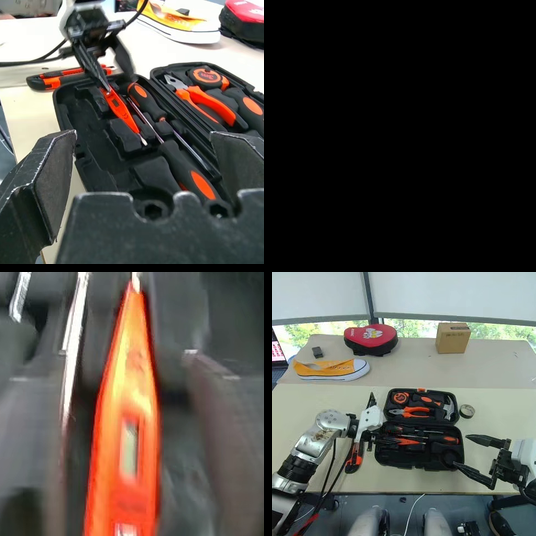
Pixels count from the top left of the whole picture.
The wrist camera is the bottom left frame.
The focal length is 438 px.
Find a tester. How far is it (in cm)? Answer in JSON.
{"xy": [120, 442], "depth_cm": 11.3}
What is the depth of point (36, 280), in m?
0.161
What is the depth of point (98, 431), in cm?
11.9
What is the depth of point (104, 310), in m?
0.152
